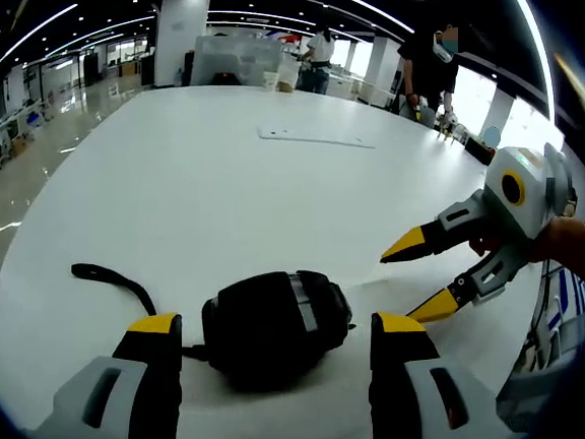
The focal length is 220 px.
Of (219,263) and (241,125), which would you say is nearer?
(219,263)

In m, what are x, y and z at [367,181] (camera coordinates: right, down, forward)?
(0.136, -0.069, 0.370)

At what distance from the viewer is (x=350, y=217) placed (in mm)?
284

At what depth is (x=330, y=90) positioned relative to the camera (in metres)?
3.079

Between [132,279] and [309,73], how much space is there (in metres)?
3.075

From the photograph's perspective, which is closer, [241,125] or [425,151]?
[241,125]

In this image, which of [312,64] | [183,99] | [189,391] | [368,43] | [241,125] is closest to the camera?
[189,391]

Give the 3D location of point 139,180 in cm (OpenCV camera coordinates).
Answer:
(-22.4, -5.7, 25.4)

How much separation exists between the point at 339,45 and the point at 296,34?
1337mm

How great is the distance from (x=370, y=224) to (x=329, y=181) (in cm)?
10.0

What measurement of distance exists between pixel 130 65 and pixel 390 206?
600.1cm

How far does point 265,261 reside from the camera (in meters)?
0.209

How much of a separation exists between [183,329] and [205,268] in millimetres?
64

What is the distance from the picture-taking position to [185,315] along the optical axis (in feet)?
0.491

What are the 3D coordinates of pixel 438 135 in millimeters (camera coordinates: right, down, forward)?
(996, -561, 1129)

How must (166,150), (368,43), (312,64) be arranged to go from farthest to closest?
(368,43)
(312,64)
(166,150)

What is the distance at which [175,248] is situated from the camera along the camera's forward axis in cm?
19.4

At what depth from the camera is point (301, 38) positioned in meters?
4.497

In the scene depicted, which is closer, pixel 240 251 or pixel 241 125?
pixel 240 251

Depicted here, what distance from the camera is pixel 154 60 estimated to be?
3.031 meters

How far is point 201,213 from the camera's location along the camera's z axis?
235 millimetres

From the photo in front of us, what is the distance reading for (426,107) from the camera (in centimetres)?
115.2

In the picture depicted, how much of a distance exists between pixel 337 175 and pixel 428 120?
1403 mm
